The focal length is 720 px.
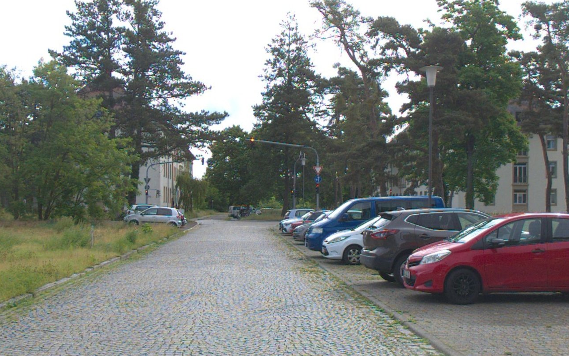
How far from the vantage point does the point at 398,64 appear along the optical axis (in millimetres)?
47213

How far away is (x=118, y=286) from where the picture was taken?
1414cm

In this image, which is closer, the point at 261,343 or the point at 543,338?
the point at 261,343

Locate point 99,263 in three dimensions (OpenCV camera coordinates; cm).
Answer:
(-501, 221, 1914)

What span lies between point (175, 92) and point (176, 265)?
48.4 meters

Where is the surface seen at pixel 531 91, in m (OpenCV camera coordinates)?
(27.58, -9.21, 81.48)

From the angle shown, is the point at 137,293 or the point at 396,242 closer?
the point at 137,293

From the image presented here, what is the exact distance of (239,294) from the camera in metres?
12.6

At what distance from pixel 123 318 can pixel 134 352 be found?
243 cm

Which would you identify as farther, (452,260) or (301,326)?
(452,260)

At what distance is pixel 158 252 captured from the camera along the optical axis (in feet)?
82.7

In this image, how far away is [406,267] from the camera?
13.1 metres

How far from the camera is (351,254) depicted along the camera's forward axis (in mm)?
21211

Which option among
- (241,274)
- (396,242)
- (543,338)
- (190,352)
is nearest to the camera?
(190,352)

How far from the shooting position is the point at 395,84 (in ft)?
156

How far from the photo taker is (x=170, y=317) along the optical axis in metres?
10.0

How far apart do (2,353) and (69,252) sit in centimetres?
1400

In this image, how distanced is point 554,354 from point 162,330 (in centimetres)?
460

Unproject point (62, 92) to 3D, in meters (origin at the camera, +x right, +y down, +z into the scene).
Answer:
(-14.10, -5.17, 45.15)

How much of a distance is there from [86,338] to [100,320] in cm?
119

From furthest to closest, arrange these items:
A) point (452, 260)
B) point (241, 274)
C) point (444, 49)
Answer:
1. point (444, 49)
2. point (241, 274)
3. point (452, 260)

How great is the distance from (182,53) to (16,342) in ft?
211

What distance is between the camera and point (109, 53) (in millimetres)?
66860
